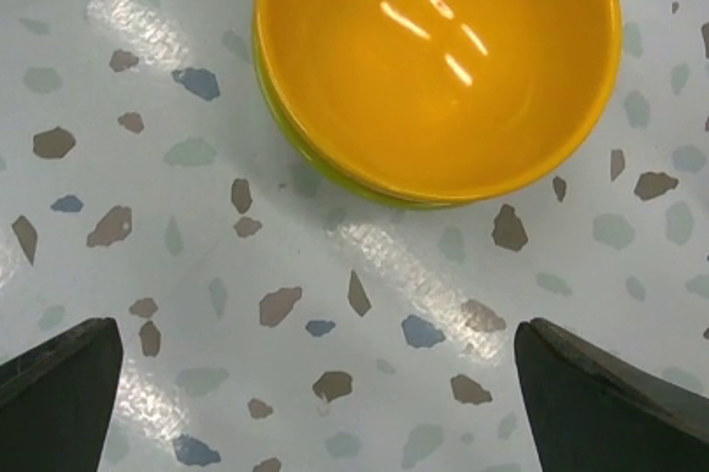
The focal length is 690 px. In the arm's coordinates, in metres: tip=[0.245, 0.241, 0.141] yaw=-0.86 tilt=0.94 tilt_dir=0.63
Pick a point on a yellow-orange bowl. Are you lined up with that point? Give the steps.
Yellow-orange bowl: pixel (437, 23)
Spot straight below the gripper: (280, 317)
Offset right in the image ≈ 0.054 m
Offset up in the image ≈ 0.107 m
Image right, in the arm's axes = (cos(yaw), sin(yaw)) = (cos(-0.86), sin(-0.86)) = (0.652, -0.758)
Image up, in the arm's axes = (-sin(yaw), cos(yaw)) = (0.758, 0.652)
Move = offset right × image right + offset up × image up = 0.054 × (0.652, -0.758) + 0.107 × (0.758, 0.652) = (0.116, 0.029) m
Target = tip + move = (0.245, 0.241) + (0.116, 0.029) = (0.361, 0.270) m
Length of the move = √(0.116² + 0.029²) = 0.120 m
Lined up (within 0.02 m)? 0.120 ≥ 0.02, so no
